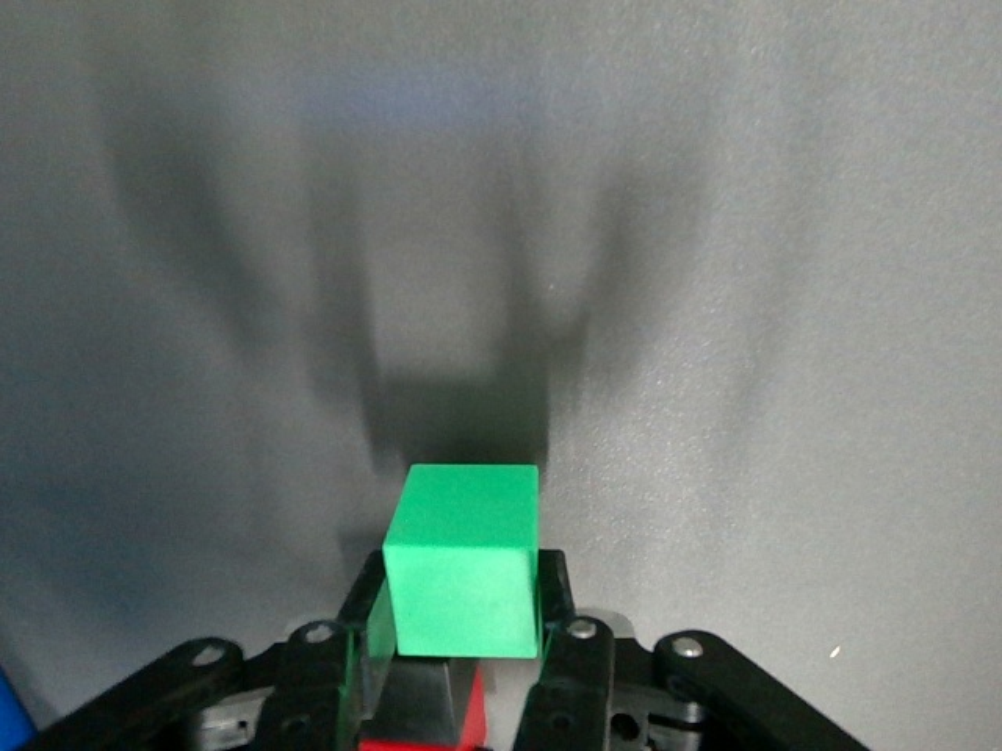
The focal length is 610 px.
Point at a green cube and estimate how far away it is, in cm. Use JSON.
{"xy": [462, 559], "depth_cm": 13.8}
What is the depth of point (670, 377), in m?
0.160
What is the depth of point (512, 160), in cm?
13.9
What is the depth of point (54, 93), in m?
0.143
